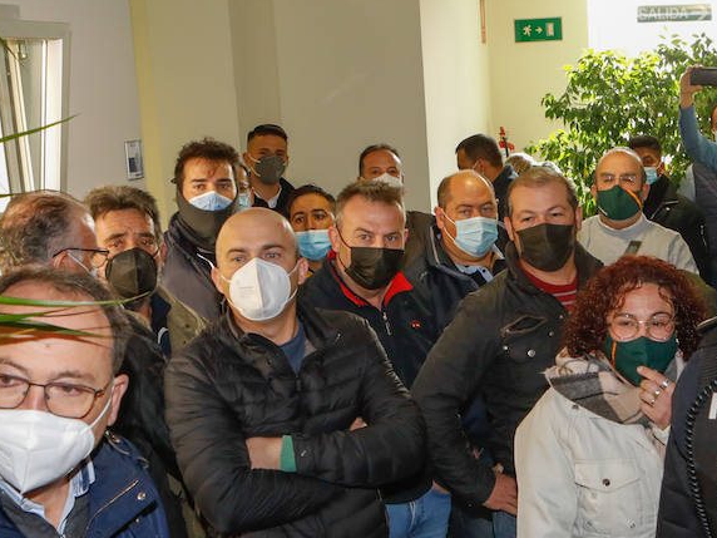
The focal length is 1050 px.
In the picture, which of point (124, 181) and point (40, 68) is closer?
point (40, 68)

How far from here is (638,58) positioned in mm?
9219

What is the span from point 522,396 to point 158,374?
3.09 feet

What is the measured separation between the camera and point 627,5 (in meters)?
12.1

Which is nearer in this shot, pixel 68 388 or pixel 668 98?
pixel 68 388

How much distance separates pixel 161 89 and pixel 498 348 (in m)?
5.17

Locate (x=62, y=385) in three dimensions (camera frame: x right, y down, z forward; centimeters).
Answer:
(-46, 19, 176)

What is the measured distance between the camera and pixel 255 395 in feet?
7.83

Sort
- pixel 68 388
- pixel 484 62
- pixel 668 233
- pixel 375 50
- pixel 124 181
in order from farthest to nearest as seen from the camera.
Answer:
pixel 484 62 > pixel 375 50 > pixel 124 181 > pixel 668 233 > pixel 68 388

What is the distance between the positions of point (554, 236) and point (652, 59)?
6.59 m

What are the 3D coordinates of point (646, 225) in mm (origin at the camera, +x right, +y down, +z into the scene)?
(1222, -189, 4336)

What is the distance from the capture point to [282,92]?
8.14m

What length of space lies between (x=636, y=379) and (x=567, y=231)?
93 cm

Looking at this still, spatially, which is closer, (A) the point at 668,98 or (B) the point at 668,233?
(B) the point at 668,233

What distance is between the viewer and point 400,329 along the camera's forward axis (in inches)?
138

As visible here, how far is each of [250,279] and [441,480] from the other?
33.3 inches

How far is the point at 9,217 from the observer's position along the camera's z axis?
2.89 meters

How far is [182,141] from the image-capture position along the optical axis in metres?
7.50

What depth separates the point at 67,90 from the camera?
4.81 m

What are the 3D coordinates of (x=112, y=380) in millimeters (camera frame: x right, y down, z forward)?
(-406, 190, 1856)

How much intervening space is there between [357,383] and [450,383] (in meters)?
0.40

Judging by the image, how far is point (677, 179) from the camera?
8.35 m

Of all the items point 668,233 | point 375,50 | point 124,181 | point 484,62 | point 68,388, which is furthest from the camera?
point 484,62
